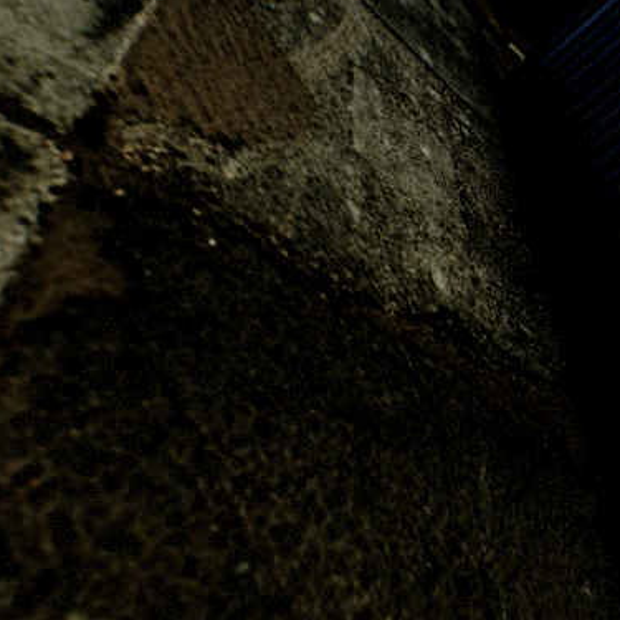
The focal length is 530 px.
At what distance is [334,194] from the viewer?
3.54 m

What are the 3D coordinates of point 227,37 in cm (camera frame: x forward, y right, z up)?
(367, -52, 178)

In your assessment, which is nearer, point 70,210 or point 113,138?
point 70,210

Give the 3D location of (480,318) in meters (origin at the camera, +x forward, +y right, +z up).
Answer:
(3.99, 1.33, -0.07)

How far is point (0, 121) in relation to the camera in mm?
2223

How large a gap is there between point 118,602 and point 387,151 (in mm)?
3769

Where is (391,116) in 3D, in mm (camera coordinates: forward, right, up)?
(4819, 752, 1721)

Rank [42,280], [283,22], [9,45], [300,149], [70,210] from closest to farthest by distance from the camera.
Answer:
[42,280]
[70,210]
[9,45]
[300,149]
[283,22]

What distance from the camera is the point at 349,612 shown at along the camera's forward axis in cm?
202

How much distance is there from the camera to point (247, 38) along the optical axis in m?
3.83

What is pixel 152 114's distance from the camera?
2804mm

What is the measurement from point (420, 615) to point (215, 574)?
3.33 feet

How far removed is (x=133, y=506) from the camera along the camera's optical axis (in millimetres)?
1749

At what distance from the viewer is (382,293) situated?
10.8ft

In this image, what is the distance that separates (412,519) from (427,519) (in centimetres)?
11

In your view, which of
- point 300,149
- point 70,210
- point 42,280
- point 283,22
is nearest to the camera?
point 42,280

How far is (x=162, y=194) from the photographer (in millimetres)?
2564

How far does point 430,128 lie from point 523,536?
3.96 m

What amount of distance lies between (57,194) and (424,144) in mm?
3652

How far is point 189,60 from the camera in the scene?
3.25 metres

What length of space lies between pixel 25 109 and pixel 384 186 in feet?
8.03

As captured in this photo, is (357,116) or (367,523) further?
(357,116)
